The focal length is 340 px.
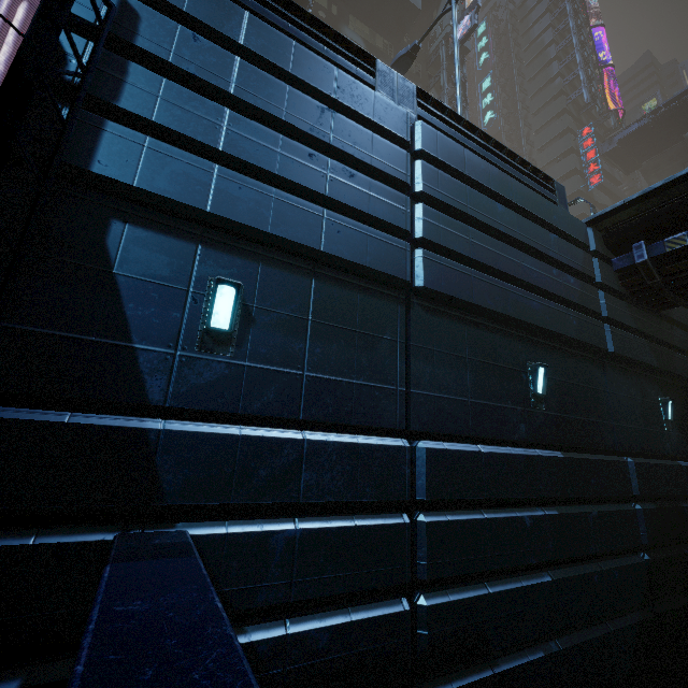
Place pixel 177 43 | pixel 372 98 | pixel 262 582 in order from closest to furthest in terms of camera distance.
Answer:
pixel 262 582 < pixel 177 43 < pixel 372 98

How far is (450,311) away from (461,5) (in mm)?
43376

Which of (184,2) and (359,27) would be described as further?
(359,27)

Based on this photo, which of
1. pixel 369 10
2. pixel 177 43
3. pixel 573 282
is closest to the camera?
pixel 177 43

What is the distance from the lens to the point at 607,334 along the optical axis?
845 cm

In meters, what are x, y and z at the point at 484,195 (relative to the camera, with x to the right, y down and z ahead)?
(2.89, -3.06, 7.08)

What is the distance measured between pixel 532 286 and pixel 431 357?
3.35m

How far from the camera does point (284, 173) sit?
15.5ft

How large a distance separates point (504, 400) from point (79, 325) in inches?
249

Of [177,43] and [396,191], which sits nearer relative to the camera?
[177,43]

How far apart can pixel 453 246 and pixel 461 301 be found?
103 centimetres

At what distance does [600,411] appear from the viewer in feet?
25.5

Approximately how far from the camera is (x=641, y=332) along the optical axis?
9398 mm

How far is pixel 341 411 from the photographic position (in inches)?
180

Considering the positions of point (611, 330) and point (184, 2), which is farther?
point (611, 330)

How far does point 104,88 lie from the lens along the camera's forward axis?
381 centimetres

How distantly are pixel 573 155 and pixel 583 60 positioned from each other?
1249 cm

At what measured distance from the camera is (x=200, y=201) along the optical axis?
405cm

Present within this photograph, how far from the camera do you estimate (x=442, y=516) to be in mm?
4766

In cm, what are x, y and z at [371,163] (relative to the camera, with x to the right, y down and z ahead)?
(45, -295, 564)

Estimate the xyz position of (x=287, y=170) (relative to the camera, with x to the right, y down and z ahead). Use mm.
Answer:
(-784, -2411, 4777)

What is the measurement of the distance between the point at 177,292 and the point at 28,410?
1702 millimetres

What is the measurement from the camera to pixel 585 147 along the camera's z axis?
38.8 m
